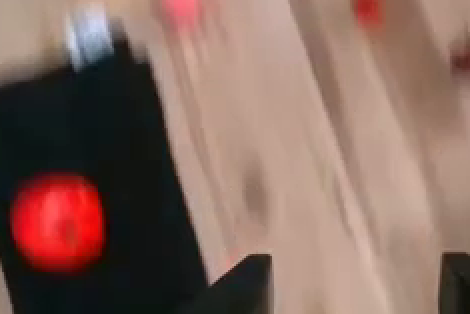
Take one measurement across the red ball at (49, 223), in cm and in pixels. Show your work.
True size ≈ 5.7 cm
Opposite edges: (13, 223), (103, 223)
Size in the image = 103 − 13 = 90 px
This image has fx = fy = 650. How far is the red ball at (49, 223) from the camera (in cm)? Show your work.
Depth = focal length × true size ÷ size in the image = 650 × 5.7 ÷ 90 = 41.2 cm
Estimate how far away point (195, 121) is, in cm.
47.6
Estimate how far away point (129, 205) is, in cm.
46.3
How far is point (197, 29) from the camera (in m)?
0.49
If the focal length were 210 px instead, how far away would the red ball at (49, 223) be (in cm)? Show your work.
Depth = focal length × true size ÷ size in the image = 210 × 5.7 ÷ 90 = 13.3 cm
